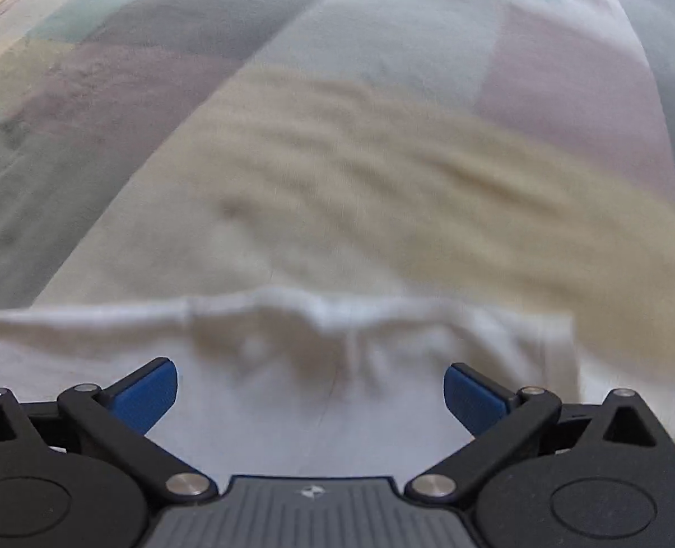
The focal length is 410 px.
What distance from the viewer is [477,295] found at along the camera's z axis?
0.180 m

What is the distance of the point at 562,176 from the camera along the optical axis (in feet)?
0.701

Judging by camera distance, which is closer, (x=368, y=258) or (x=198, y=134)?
(x=368, y=258)

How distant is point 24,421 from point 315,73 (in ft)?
0.862

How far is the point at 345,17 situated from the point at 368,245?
228 mm

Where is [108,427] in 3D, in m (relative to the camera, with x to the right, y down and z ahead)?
(-0.044, 0.030, 0.068)

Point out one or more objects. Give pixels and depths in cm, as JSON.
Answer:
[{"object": "shirt", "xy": [327, 387], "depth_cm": 16.1}]

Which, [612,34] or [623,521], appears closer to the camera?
[623,521]

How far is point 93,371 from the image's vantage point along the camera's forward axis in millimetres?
164

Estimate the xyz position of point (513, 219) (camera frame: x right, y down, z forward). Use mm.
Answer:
(91, -27, 200)

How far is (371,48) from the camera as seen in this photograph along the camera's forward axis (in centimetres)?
27.4

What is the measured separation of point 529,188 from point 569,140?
0.203ft

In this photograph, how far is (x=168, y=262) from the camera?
192 millimetres

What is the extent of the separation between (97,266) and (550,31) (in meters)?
0.408

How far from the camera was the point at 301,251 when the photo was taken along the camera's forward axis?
19.3 cm

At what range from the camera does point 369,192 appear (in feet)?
0.684

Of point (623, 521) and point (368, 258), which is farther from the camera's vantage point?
point (368, 258)

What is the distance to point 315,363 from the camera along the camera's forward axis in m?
0.165
